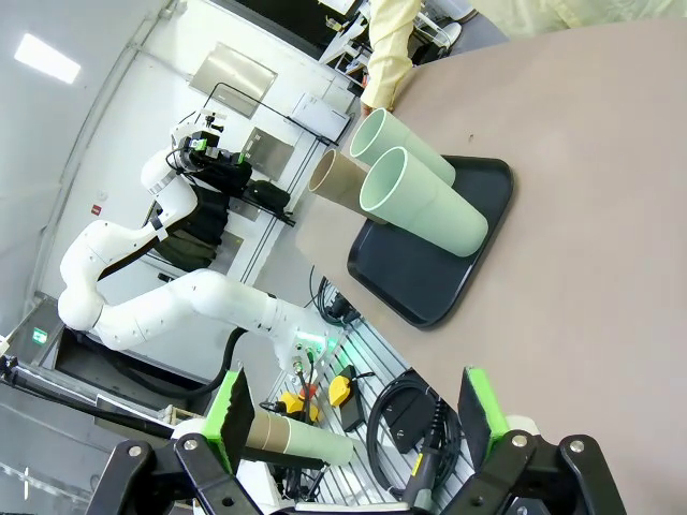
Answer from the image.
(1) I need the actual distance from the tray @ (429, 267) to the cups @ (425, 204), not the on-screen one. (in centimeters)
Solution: 15.7
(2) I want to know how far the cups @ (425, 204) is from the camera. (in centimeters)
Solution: 43.6
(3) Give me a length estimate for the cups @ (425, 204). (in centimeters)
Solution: 17.3
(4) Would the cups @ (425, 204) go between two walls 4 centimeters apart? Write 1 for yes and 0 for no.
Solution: 0
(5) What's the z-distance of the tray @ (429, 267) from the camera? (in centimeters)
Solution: 57.2
